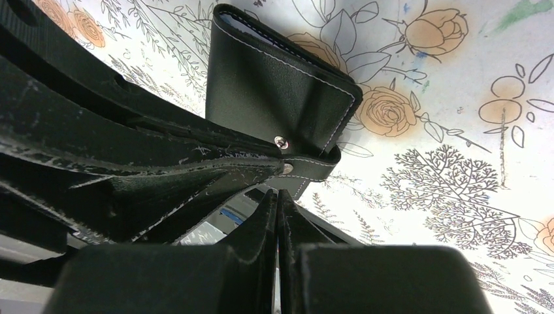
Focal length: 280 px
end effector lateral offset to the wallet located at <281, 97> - right: 2 mm
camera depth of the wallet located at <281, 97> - 134 mm
